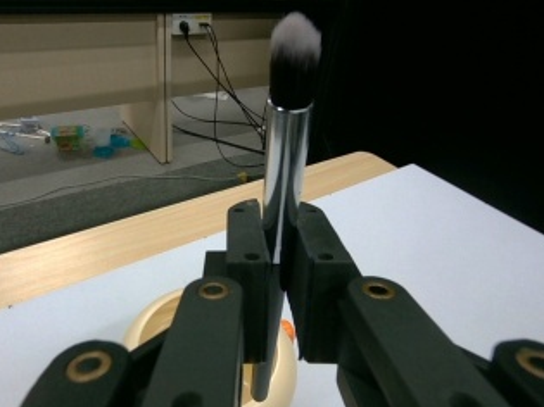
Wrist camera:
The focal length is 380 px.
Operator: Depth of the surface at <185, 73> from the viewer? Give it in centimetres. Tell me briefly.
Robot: From the viewpoint of this photo, the surface at <185, 73> is 170.2 cm away.
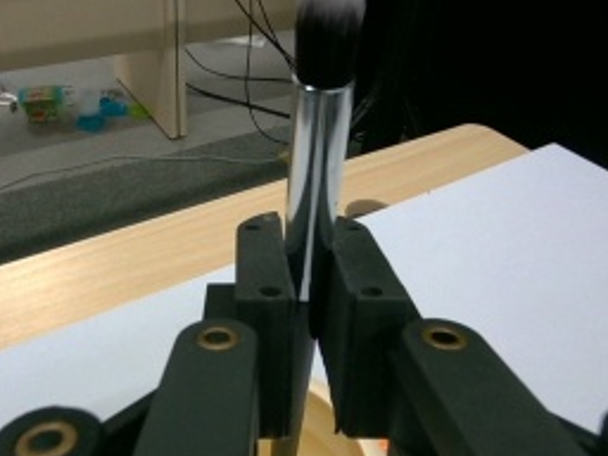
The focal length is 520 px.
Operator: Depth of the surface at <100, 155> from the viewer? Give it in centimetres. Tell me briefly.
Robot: From the viewpoint of this photo, the surface at <100, 155> is 171.3 cm away.
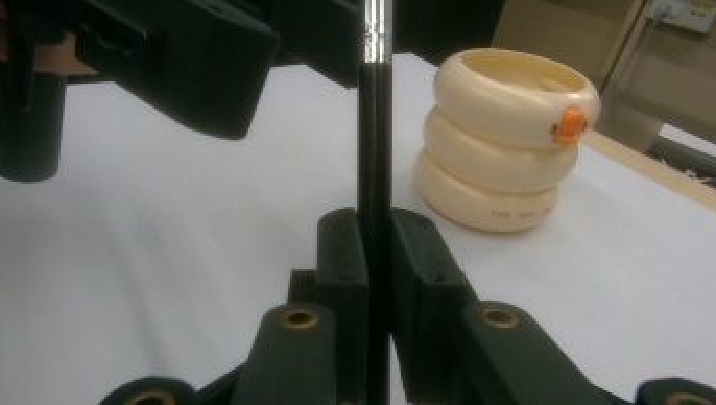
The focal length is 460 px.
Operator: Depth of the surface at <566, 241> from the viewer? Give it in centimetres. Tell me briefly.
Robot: From the viewpoint of this photo, the surface at <566, 241> is 32.1 cm away.
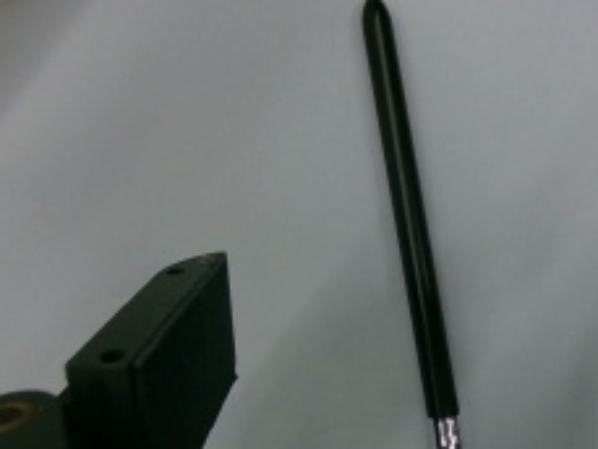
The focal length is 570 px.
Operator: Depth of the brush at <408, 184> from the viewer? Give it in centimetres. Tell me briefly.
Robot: From the viewpoint of this photo, the brush at <408, 184> is 13.4 cm away.
